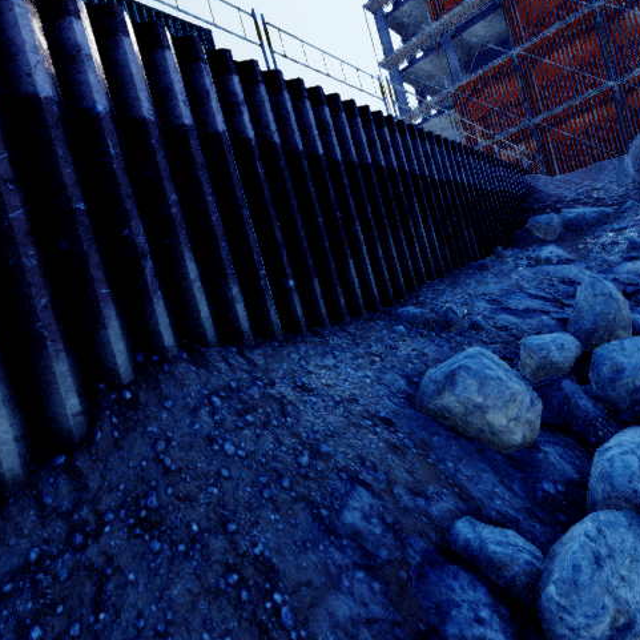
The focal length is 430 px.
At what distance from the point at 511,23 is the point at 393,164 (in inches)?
937

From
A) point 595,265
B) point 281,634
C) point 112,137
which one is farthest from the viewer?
point 595,265

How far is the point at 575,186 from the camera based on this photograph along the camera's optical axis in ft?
55.1

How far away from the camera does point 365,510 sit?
3.44m

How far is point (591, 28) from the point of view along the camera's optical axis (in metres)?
21.8

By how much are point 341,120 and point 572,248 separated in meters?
8.07

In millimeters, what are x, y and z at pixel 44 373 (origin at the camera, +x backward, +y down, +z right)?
(-3525, 441, -2254)

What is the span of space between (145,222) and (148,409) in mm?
1980

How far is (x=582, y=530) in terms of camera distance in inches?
117

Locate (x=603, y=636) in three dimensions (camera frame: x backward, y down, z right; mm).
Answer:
(-2581, 1989, 1779)

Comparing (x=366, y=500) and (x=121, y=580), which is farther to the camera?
(x=366, y=500)

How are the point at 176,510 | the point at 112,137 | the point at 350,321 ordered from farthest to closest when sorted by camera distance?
1. the point at 350,321
2. the point at 112,137
3. the point at 176,510

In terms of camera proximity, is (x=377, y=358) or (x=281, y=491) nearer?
(x=281, y=491)

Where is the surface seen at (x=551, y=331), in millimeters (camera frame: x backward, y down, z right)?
(-6819, 201, 3754)

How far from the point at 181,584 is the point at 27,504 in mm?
1308

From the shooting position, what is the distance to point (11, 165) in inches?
143

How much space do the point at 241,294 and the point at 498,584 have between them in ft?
12.8

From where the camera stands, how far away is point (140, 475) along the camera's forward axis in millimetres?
3372

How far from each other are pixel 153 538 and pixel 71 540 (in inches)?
21.4

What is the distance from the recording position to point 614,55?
22.9 meters

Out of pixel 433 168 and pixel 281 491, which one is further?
pixel 433 168

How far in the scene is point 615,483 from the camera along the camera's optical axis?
3.41 meters

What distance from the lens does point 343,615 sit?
110 inches
